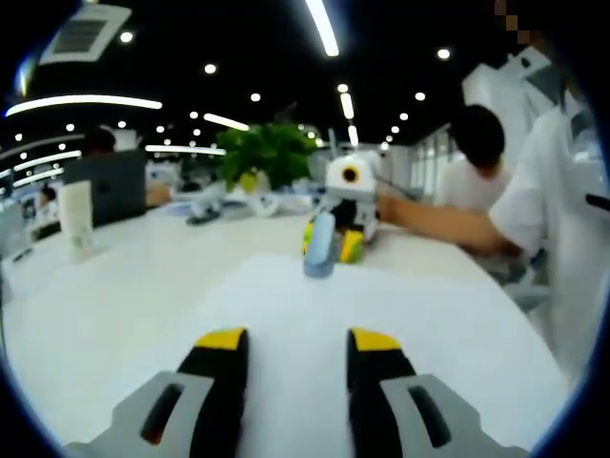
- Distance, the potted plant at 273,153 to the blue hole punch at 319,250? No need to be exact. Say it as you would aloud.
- Three hundred fifty-seven millimetres.
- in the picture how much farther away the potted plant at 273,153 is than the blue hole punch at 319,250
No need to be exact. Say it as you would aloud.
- Two hundred sixty-nine millimetres.
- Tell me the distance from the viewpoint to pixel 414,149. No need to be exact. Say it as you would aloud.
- Five thousand one hundred sixty-four millimetres.
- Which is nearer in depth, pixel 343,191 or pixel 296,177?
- Pixel 343,191.
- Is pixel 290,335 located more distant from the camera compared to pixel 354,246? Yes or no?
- No.
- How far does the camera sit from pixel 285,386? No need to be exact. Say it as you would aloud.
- Eighty millimetres.
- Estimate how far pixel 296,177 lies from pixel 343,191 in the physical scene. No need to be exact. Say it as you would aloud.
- Two hundred seventy-six millimetres.
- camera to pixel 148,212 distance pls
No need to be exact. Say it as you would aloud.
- Six hundred twenty-two millimetres.
